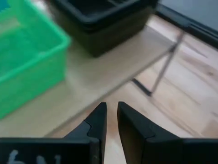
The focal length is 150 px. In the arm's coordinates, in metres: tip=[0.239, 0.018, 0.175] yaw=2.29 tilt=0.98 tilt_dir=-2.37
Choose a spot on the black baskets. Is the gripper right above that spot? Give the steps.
Black baskets: at (101, 16)
Spot straight below the gripper: (111, 156)
Offset right in the picture ≈ -0.005 m
Offset up in the picture ≈ 0.083 m
Picture right, in the arm's axes = (cos(yaw), sin(yaw)) = (cos(2.29), sin(2.29)) = (-0.659, 0.752)
Picture up, in the arm's axes = (-sin(yaw), cos(yaw)) = (-0.752, -0.659)
Move = offset right · picture right + offset up · picture up = -0.005 · (-0.659, 0.752) + 0.083 · (-0.752, -0.659) = (-0.059, -0.058) m
New position = tip + move = (0.239, 0.018) + (-0.059, -0.058) = (0.180, -0.040) m
Distance to move = √((-0.059)² + (-0.058)²) = 0.083 m
Lined up (within 0.02 m)? 0.083 ≥ 0.02, so no
